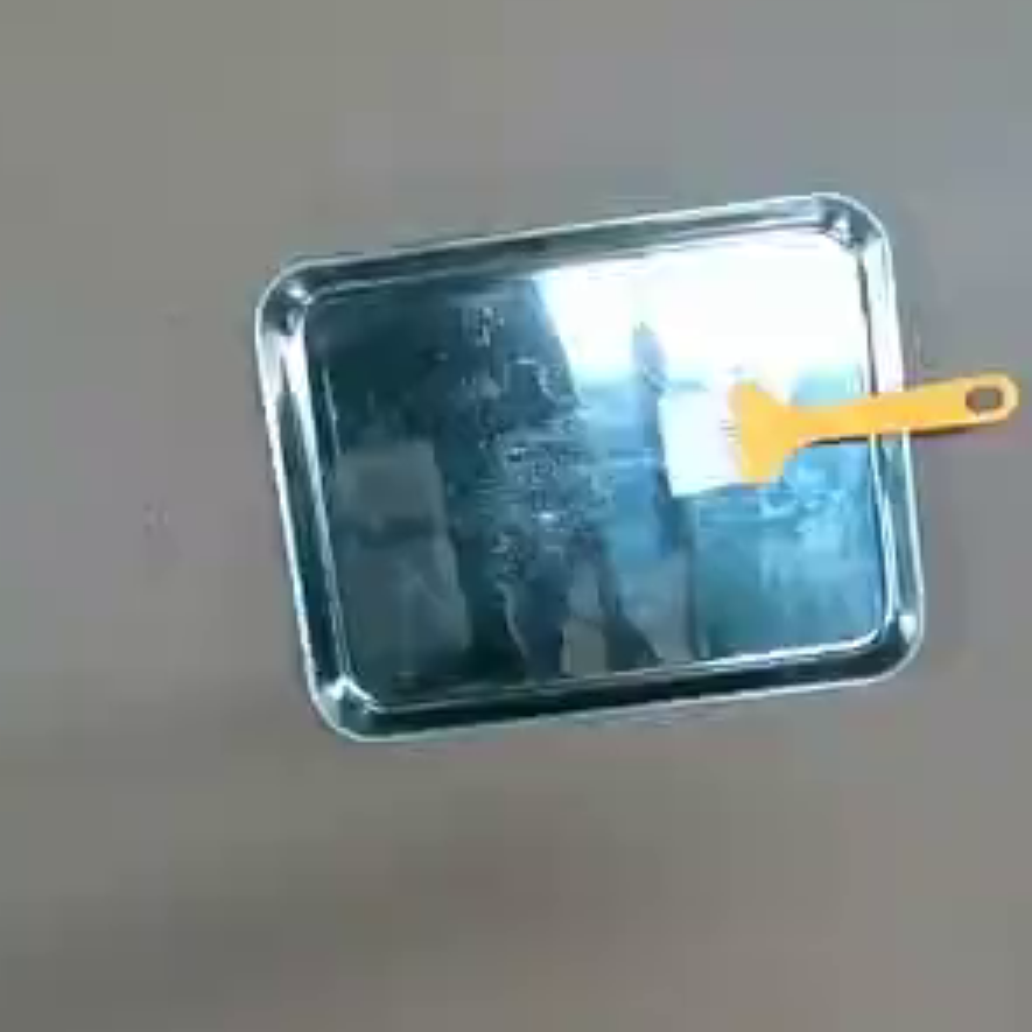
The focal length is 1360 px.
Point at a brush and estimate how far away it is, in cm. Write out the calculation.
Location: (736, 439)
Opposite edges: (666, 446), (1015, 391)
Span in the image = √((1015 - 666)² + (446 - 391)²) = 353 px
Physical span ≈ 15.0 cm
Depth = focal length · physical span / span in the image = 1360 · 15.0 / 353 = 57.8 cm
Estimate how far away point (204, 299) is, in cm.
58.2
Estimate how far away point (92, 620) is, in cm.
60.1
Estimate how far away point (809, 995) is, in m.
0.62
